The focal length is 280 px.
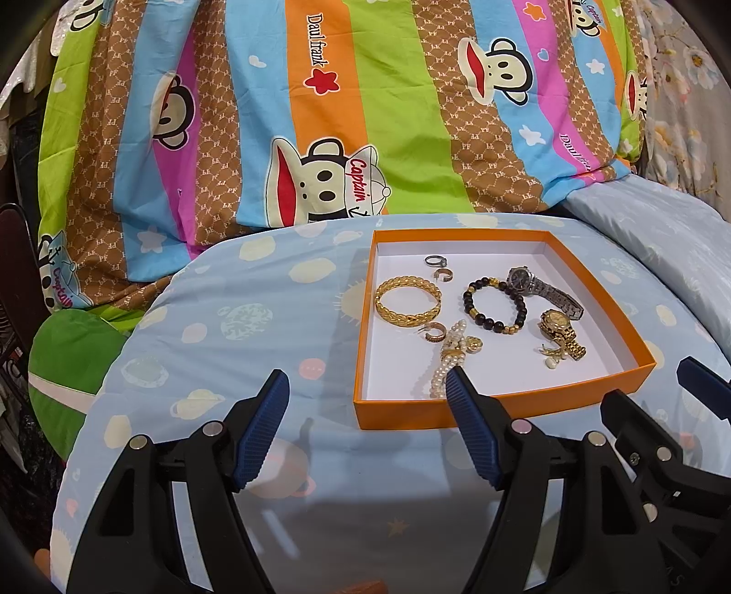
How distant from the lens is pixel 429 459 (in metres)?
0.129

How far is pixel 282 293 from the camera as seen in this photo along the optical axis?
10.53 inches

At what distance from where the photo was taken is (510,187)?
1.375 ft

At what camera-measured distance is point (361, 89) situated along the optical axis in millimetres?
425

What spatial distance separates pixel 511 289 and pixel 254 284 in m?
0.257

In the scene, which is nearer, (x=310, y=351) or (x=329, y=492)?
(x=329, y=492)

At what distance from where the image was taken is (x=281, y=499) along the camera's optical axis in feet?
0.380

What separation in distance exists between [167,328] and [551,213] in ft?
1.967

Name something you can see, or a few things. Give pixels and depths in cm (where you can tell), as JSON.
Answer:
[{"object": "gold bangle", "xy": [408, 300]}, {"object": "orange tray", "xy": [426, 415], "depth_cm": 13.5}, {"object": "black bead bracelet", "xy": [496, 304]}, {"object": "pearl strand", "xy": [450, 359]}, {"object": "blue bedspread", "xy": [229, 320], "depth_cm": 24.1}, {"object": "gold watch", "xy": [561, 330], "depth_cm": 17.3}]

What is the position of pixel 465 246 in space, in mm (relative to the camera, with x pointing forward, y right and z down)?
(293, 111, -55)

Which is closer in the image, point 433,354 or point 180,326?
point 433,354

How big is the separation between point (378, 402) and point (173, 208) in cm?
56.1

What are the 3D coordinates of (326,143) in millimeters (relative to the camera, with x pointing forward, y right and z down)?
(433, -67, -266)

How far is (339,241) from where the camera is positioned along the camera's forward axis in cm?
34.3

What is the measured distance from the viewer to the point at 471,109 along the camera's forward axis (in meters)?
0.445

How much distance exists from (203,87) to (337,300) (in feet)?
1.928

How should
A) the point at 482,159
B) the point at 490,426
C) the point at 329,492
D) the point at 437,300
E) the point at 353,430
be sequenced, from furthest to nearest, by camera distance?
the point at 482,159 > the point at 437,300 > the point at 353,430 > the point at 329,492 > the point at 490,426

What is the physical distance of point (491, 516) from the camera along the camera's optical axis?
0.096 meters
